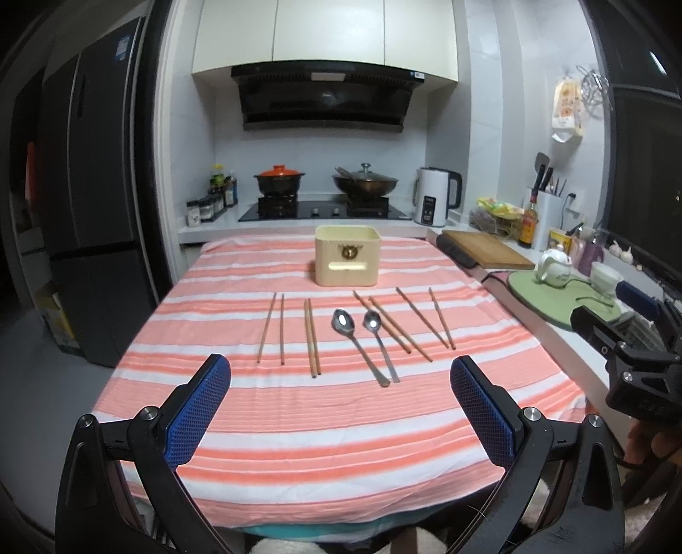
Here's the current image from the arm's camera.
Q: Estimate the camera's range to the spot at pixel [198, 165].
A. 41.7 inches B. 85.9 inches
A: A
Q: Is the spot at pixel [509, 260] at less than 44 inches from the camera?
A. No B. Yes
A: B
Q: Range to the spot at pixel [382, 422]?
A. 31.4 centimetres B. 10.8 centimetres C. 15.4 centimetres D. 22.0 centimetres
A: A
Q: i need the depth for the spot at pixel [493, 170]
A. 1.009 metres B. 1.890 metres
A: A
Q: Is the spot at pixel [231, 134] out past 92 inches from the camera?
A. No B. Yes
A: A
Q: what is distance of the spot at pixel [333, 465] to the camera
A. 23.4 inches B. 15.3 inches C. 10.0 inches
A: C
